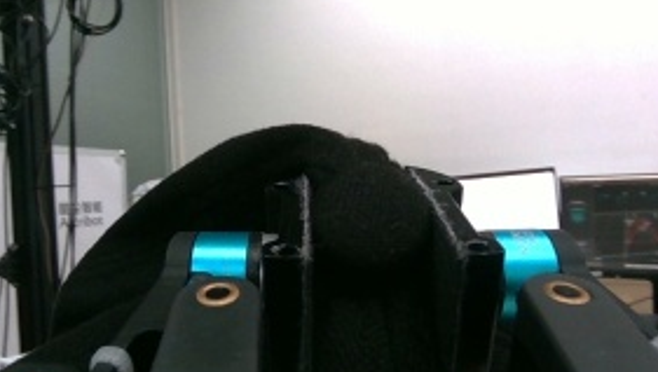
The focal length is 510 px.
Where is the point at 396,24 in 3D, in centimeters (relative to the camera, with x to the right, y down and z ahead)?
(39.0, -93.4, 297.7)

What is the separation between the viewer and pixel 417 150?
2.962 metres

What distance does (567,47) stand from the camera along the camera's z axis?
105.55 inches

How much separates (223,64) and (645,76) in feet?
7.946

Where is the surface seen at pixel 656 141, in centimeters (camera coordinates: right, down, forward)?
(160.9, -21.8, 256.4)

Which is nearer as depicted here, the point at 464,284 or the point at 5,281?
the point at 464,284

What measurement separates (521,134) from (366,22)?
3.598 ft

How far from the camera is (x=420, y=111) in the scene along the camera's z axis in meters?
2.951

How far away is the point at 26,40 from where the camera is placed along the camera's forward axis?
124.2 centimetres

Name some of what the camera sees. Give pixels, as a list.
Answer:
- hat (326,164)

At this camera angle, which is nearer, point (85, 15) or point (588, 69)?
point (85, 15)

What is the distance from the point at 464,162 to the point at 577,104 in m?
0.630

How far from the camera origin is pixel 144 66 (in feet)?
11.039

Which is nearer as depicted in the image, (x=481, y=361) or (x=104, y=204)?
(x=481, y=361)

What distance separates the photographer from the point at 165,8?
3560 millimetres

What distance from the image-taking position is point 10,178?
1223 millimetres

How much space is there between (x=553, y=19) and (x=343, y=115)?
1.239 metres

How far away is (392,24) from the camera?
9.790ft
